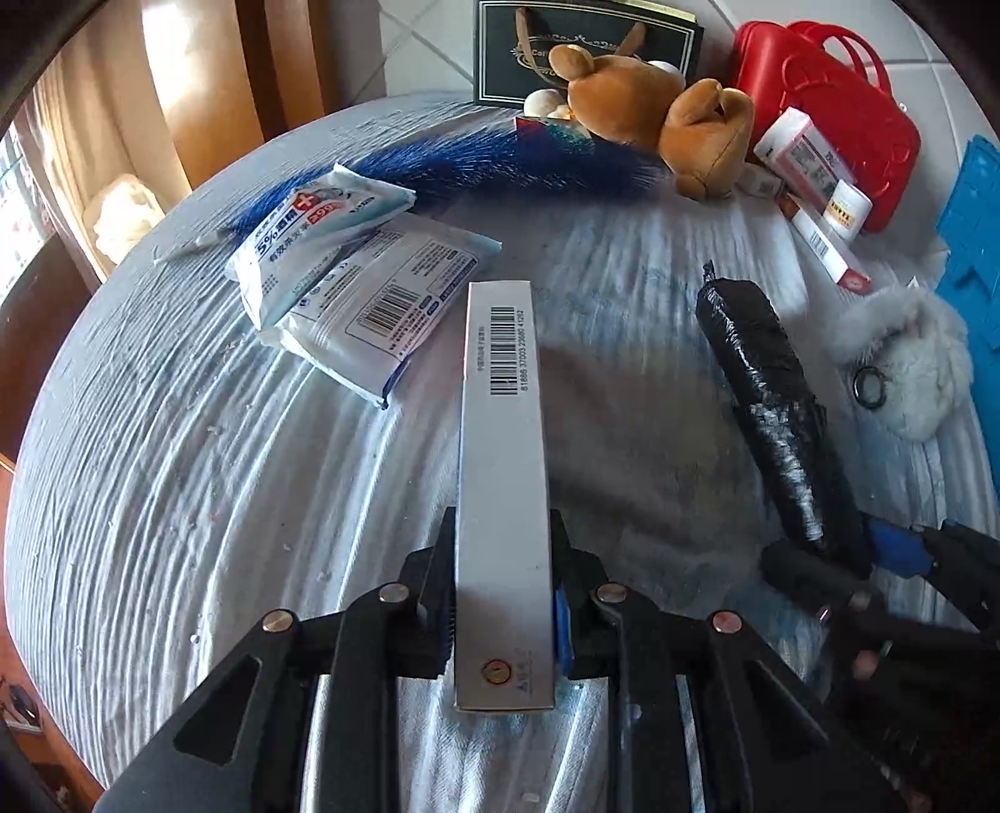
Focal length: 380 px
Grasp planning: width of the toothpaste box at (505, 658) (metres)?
0.023 metres
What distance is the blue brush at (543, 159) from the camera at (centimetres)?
21.3 centimetres
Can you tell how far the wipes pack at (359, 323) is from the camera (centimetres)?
15.5 centimetres
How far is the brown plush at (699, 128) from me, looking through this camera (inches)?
8.0 inches
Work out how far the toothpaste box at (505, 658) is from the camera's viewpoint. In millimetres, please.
75 millimetres
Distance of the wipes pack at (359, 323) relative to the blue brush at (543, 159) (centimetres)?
17.1 centimetres
